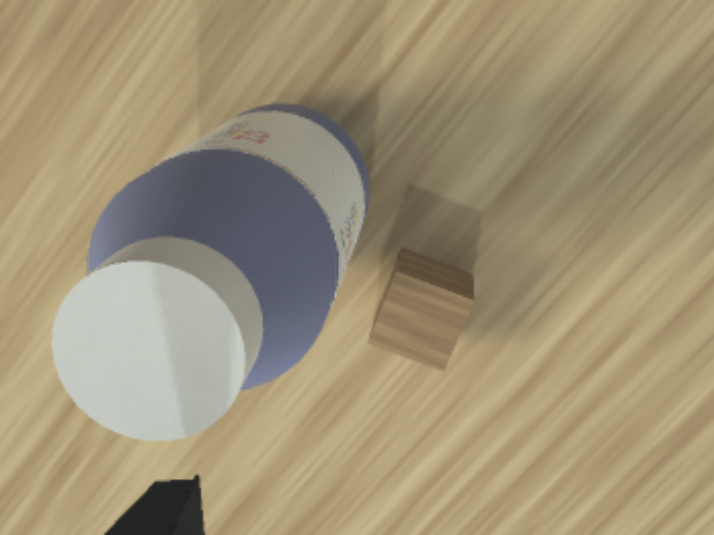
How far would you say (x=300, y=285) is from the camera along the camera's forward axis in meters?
0.161

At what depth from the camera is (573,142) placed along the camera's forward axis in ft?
0.767

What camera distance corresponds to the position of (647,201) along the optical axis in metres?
0.237

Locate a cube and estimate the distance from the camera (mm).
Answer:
[423, 310], 230 mm

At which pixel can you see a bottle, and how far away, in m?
(212, 273), 0.140 m

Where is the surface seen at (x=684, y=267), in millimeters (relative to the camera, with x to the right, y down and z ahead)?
(91, 0, 241)

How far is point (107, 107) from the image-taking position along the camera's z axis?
24.5cm

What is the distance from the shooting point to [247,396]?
268mm

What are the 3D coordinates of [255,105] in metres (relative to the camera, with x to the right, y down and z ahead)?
(-0.027, -0.044, 0.240)

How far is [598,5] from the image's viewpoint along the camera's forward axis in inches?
8.75

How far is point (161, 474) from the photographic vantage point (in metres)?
0.279

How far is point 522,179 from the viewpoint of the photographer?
238 millimetres
